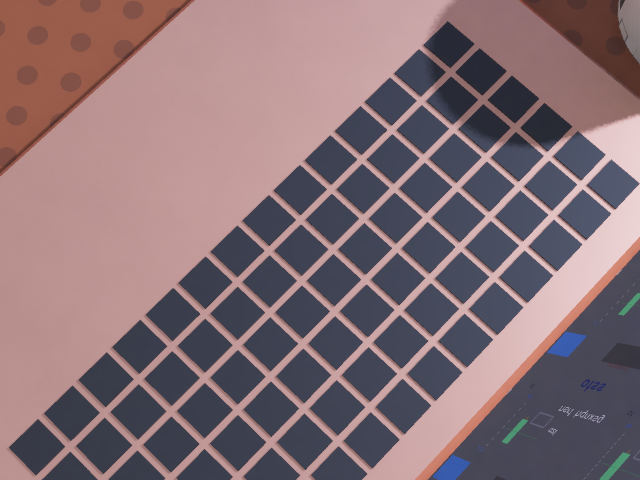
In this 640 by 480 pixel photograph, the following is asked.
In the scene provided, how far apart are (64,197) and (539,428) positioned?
0.222m

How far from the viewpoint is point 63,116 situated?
1.823ft

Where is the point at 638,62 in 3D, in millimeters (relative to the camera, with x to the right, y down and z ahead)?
(143, -80, 572)

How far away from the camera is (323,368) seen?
521 millimetres

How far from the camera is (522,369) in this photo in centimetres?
51.9

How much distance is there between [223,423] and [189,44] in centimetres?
17.0

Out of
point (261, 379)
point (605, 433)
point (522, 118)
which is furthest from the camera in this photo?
point (522, 118)

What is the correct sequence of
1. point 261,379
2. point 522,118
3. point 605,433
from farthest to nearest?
1. point 522,118
2. point 261,379
3. point 605,433

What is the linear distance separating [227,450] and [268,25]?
19.0 cm

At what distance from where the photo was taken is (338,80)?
56.0 cm

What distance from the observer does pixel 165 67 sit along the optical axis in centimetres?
56.1

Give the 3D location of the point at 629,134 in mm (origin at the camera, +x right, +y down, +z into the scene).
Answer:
(135, -46, 554)

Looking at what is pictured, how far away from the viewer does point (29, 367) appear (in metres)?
0.521

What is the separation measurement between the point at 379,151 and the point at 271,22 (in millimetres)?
78

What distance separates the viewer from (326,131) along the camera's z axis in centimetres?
55.3

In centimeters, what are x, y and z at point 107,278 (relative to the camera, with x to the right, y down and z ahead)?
(-8.9, 1.6, 53.2)

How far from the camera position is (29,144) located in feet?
1.846

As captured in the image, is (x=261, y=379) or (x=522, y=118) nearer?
(x=261, y=379)

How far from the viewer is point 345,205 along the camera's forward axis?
54.3 centimetres

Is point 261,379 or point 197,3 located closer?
point 261,379

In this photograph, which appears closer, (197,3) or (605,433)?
(605,433)

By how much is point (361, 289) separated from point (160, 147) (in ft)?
0.352

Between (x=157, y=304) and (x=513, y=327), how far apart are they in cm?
14.8
